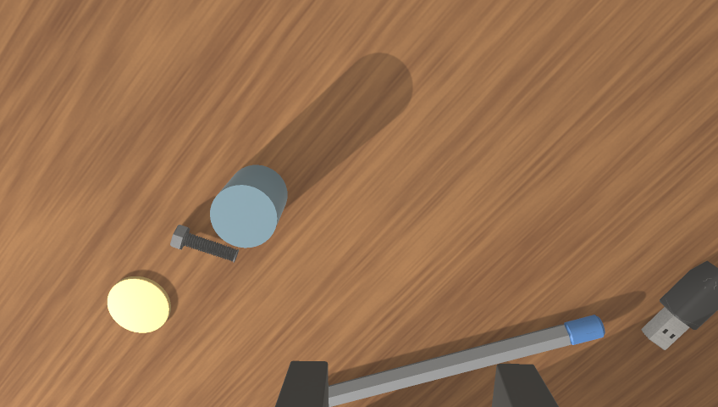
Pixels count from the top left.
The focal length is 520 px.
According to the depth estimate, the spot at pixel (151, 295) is 0.188 m from the camera.
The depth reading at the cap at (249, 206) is 0.154 m.
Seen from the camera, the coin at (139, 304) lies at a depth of 0.190 m.
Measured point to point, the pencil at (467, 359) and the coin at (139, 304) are 0.122 m apart.
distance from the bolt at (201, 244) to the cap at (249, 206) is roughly 0.034 m
